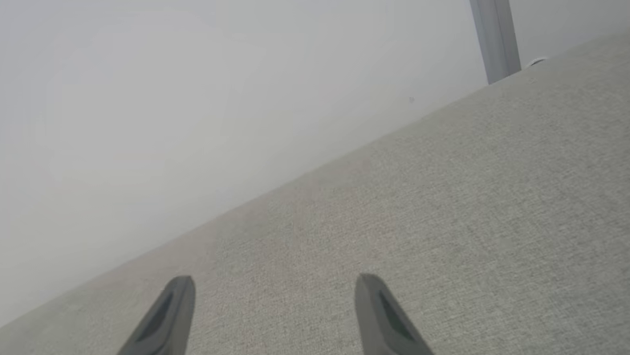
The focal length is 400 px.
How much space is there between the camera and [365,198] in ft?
1.103

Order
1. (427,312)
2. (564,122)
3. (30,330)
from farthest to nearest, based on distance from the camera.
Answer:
(30,330) > (564,122) > (427,312)

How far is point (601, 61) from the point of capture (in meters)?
0.376

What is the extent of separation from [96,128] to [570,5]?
676 mm

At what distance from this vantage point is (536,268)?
0.722 feet

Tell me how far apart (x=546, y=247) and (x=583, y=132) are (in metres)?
0.115

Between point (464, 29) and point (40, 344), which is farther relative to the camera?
point (464, 29)

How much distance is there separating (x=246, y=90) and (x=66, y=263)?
1.442 ft

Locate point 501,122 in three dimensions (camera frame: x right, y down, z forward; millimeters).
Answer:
(152, -44, 353)

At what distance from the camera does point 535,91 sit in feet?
1.227

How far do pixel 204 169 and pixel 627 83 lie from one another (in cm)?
48.7

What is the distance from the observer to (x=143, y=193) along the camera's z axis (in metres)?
0.600

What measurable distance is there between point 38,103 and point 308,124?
1.257 ft

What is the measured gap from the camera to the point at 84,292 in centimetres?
44.7

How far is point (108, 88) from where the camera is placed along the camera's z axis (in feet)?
1.730

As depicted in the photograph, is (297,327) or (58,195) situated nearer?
(297,327)

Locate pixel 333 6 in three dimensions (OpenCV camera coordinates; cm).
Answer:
(2.1, -21.1, 52.0)

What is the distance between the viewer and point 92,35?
497mm

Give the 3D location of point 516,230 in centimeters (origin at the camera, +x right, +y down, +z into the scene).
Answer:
(11.7, 3.2, 24.6)

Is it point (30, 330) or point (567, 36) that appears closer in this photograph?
point (30, 330)

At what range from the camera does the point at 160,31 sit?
506 millimetres

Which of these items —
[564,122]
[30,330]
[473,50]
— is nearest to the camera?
[564,122]

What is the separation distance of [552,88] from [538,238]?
0.187m
